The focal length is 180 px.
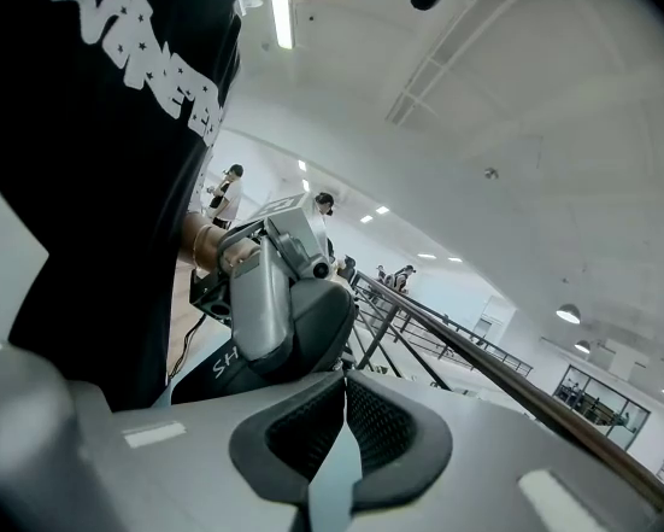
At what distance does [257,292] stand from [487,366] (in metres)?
0.81

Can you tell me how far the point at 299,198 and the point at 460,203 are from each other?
11.805ft

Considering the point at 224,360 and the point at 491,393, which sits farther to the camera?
the point at 491,393

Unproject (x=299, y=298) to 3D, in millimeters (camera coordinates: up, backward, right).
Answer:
(-22, -123, -23)

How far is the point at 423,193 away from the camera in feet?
9.27

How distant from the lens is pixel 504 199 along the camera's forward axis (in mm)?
2406

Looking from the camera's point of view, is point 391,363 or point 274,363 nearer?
point 274,363

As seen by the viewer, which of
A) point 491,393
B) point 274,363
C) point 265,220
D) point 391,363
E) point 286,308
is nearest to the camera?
point 274,363

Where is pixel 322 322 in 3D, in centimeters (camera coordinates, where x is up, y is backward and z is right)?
(-3.6, -11.3, -0.6)

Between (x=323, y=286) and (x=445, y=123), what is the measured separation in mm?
3330

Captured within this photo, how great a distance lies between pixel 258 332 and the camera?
0.251 ft

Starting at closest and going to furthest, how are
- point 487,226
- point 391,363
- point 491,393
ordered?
point 391,363 < point 487,226 < point 491,393

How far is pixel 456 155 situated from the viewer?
241.3cm

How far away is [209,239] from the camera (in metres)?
0.20

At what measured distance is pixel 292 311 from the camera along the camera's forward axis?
11.1 centimetres

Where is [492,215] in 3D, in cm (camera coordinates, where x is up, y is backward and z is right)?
(100.6, -263.6, 294.2)

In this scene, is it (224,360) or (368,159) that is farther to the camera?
(368,159)

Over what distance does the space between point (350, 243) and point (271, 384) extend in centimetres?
720.2

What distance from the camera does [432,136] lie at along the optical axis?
241.4cm

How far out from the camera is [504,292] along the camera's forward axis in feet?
10.64

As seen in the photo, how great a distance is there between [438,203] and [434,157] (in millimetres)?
785

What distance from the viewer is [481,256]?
3.04 meters

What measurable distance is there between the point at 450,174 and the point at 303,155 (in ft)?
8.12
